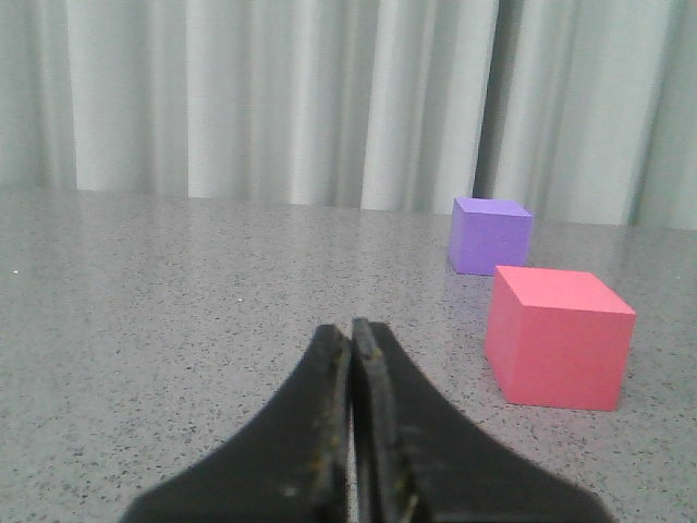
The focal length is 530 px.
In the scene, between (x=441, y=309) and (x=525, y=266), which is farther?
(x=525, y=266)

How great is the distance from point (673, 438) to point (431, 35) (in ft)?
1.78

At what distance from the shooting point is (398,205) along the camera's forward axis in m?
0.73

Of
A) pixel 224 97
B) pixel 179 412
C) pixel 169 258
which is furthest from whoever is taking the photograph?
pixel 224 97

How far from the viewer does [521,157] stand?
69.8 cm

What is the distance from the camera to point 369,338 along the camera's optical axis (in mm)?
111

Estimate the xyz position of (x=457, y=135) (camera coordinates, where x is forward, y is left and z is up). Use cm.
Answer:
(69.6, -14.1, 13.2)

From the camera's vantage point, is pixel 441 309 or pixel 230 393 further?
pixel 441 309

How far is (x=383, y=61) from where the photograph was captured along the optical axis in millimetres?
660

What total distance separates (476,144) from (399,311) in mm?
363

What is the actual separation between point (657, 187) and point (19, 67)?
86.0 centimetres

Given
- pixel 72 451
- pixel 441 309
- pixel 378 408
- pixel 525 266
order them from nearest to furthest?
pixel 378 408 → pixel 72 451 → pixel 441 309 → pixel 525 266

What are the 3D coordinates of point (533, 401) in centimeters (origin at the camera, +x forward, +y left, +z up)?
(29.7, -10.1, -9.1)

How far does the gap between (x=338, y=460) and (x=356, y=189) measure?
0.67 metres

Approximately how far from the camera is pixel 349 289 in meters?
0.44

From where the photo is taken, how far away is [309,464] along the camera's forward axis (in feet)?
0.21

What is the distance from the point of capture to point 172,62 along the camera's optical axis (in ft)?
2.25

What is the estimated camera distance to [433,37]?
0.68 metres

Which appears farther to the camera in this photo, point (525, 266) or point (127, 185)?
point (127, 185)

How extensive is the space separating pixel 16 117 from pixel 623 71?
2.535 ft

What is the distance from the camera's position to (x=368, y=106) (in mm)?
694

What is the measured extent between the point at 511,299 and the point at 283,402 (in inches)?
9.48

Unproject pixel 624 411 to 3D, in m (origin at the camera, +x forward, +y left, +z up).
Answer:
(0.298, -0.152, -0.096)
